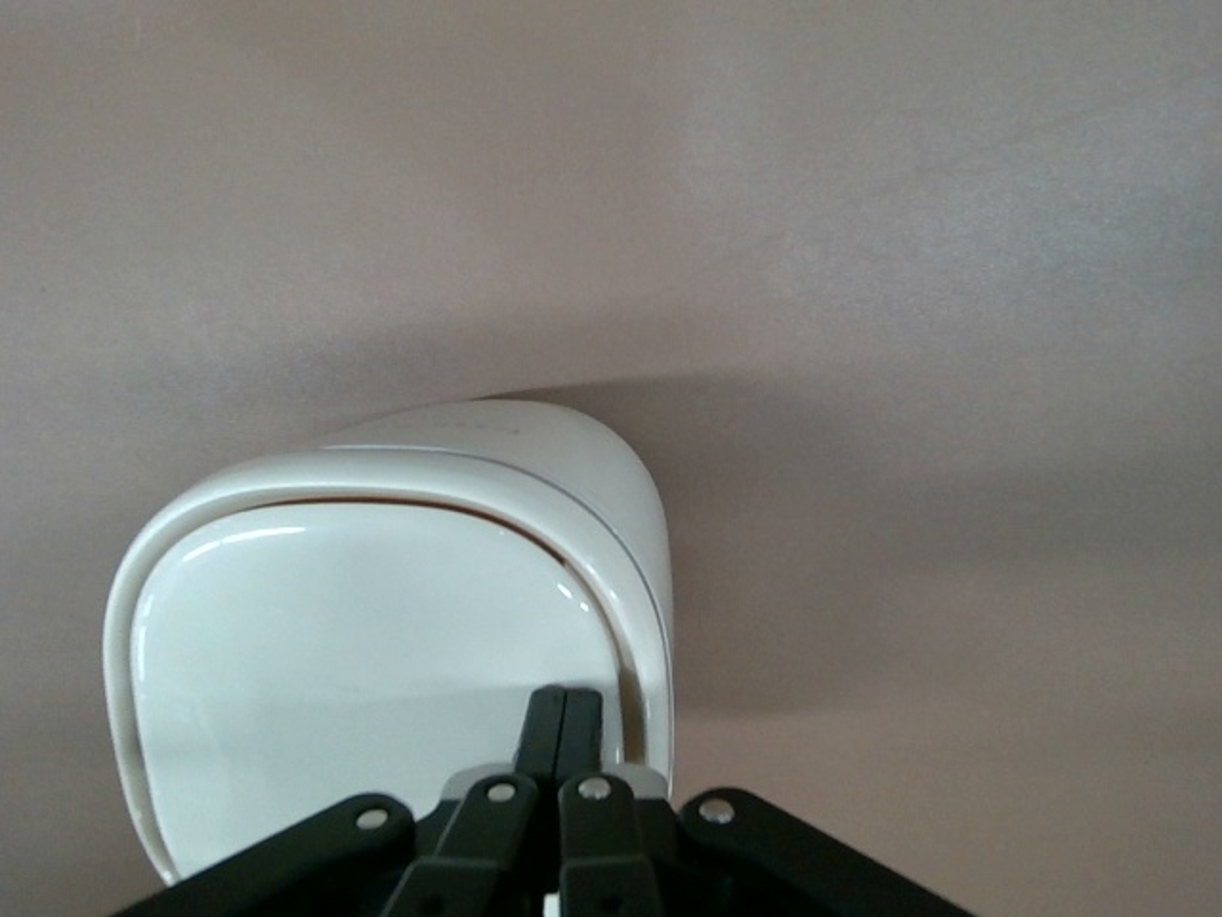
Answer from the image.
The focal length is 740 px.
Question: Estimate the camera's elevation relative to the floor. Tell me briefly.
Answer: The camera is at 0.282 m.

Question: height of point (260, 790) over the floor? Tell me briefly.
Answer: Its height is 0.144 m.

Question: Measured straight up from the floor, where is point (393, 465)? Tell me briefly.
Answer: It's 0.141 m up.

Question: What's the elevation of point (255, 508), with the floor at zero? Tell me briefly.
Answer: It's 0.144 m up.

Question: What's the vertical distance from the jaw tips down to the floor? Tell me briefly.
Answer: The tips are 0.143 m up.

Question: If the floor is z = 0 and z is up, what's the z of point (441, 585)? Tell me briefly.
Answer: Its height is 0.146 m.

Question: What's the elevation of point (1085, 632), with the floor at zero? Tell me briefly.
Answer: Its height is 0.000 m.

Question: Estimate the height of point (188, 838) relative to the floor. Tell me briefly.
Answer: It's 0.144 m up.

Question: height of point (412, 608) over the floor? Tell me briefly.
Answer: Its height is 0.146 m.

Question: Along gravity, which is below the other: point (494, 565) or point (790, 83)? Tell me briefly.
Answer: Point (790, 83) is lower.

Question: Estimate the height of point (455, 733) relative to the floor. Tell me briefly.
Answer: It's 0.144 m up.

